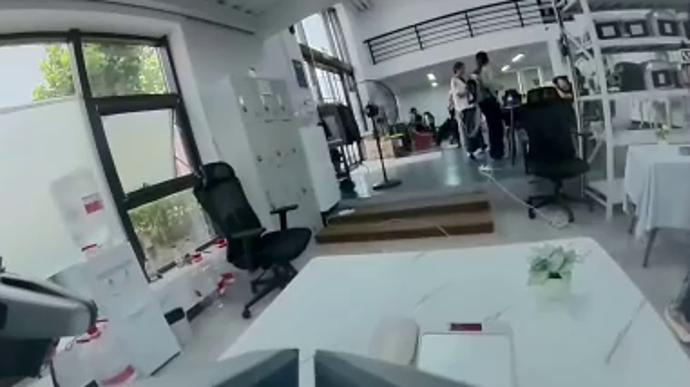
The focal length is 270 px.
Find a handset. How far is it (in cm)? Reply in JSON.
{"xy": [397, 340], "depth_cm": 28.7}
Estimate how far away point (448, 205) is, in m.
2.567
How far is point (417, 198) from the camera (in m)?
2.958
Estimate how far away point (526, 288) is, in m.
0.394
